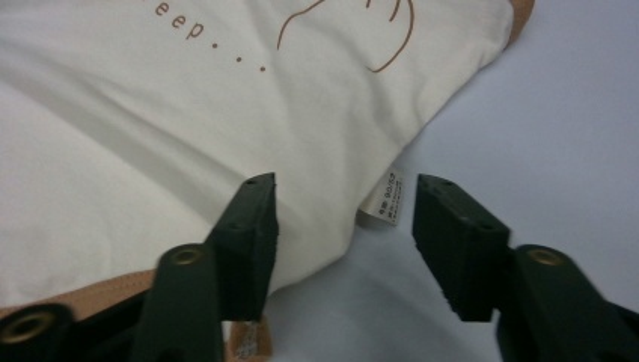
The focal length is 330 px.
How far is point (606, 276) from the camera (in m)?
0.113
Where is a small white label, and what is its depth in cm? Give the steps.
Location: (386, 198)
Edge pixels: (377, 217), (397, 168)
Span in the image = sqrt((397 - 377)^2 + (217 - 168)^2) = 53 px
True span: about 2.2 cm
Distance from the camera = focal length * true span / span in the image = 330 * 2.2 / 53 = 13.7 cm
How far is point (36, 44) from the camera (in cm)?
17.5
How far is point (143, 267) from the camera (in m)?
0.126
